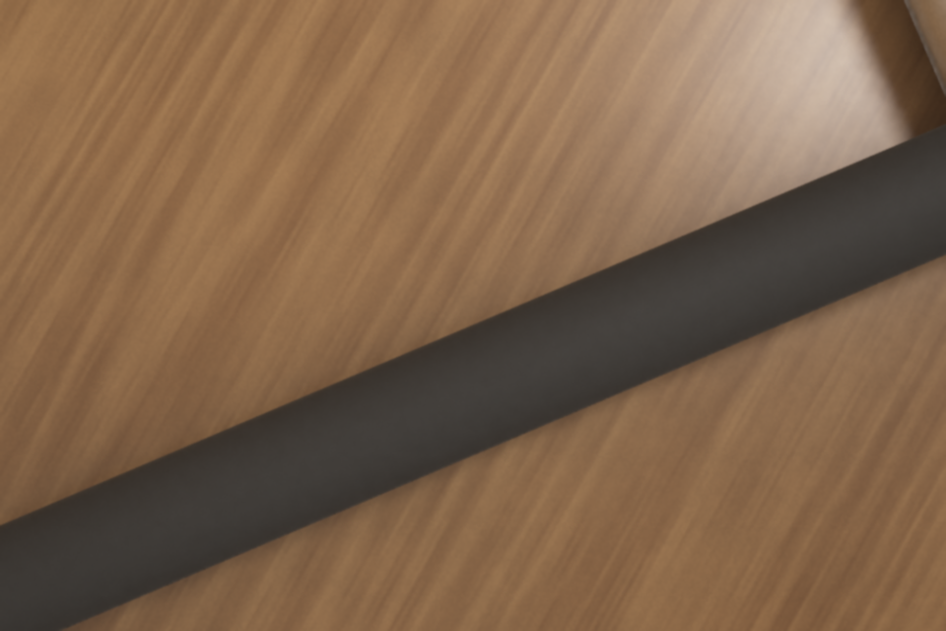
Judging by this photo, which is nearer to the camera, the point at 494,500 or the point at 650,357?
the point at 650,357

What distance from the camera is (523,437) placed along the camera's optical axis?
0.22m

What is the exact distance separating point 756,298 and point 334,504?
3.66 inches

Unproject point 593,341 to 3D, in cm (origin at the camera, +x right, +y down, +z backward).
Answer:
(2.4, 0.5, -19.9)

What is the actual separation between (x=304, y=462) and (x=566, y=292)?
0.203ft

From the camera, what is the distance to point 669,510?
22.4 centimetres

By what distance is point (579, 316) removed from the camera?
7.90 inches

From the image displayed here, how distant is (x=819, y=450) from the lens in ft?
0.74

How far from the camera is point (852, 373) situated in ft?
0.74

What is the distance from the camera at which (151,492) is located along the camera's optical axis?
201 millimetres

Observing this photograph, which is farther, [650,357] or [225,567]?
[225,567]

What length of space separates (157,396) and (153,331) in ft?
0.05

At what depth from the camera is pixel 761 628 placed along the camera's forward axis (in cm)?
22.4

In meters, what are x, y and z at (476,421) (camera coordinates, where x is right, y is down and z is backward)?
(0.001, 0.021, -0.200)

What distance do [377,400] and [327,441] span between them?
0.041 feet

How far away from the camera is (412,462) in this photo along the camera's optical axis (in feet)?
0.66

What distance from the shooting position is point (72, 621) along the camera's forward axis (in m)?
0.20

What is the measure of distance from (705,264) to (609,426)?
45mm

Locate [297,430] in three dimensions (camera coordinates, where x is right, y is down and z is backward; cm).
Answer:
(-3.5, 2.3, -20.1)

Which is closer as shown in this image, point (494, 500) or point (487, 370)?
point (487, 370)

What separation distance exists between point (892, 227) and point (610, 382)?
0.206 ft
